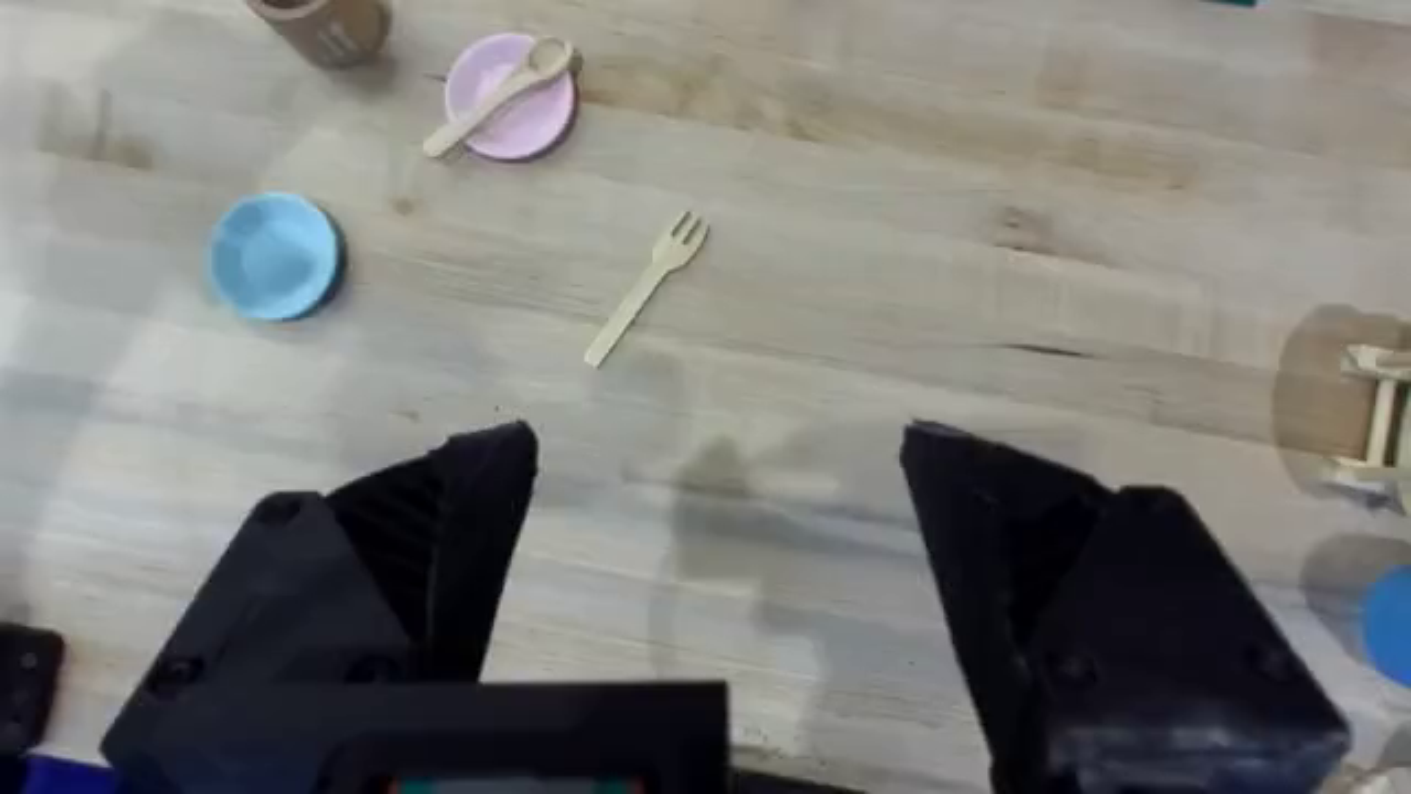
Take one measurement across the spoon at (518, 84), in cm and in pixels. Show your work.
Real size ~ 10.6 cm
Edge pixels: (437, 157), (565, 43)
Size in pixels = sqrt((565 - 437)**2 + (157 - 43)**2) = 171 px
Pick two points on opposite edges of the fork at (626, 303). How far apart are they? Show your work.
Real size ~ 10.6 cm
Edge pixels: (586, 350), (701, 219)
Size in pixels = sqrt((701 - 586)**2 + (350 - 219)**2) = 174 px
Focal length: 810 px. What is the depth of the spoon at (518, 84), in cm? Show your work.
Distance from the camera = focal length * real size / size in pixels = 810 * 10.6 / 171 = 50.2 cm
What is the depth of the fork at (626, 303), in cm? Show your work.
Distance from the camera = focal length * real size / size in pixels = 810 * 10.6 / 174 = 49.3 cm
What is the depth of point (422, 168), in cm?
50.3
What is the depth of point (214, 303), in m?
0.500
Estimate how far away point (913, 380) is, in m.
0.486
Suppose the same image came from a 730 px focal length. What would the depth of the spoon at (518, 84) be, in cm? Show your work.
Distance from the camera = focal length * real size / size in pixels = 730 * 10.6 / 171 = 45.3 cm
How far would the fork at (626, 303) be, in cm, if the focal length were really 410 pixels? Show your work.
Distance from the camera = focal length * real size / size in pixels = 410 * 10.6 / 174 = 25.0 cm
